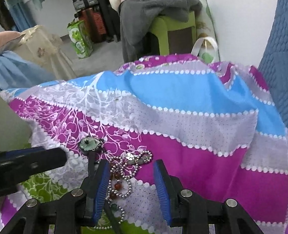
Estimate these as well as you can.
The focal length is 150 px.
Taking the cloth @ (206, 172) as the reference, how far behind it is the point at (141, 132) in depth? 1.7 inches
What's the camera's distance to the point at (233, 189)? 5.3 inches
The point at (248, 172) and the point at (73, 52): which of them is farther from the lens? the point at (73, 52)
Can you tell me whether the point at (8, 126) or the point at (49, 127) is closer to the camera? the point at (8, 126)
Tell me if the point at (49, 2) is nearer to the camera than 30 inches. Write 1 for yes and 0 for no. 0
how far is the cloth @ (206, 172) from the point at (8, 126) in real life 11.7 inches
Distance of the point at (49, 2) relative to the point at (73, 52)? 42.0 inches
